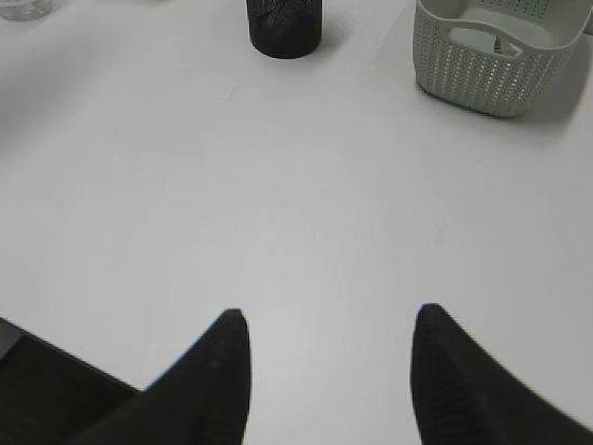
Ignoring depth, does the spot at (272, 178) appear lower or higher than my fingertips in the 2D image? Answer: The spot at (272, 178) is higher in the 2D image.
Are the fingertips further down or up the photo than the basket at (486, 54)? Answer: In the photo, the fingertips appear further down.
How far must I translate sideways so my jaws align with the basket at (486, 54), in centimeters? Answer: I'd say 13.9 centimeters right.
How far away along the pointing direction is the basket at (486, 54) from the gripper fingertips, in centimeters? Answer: About 38.0 centimeters along the axis.
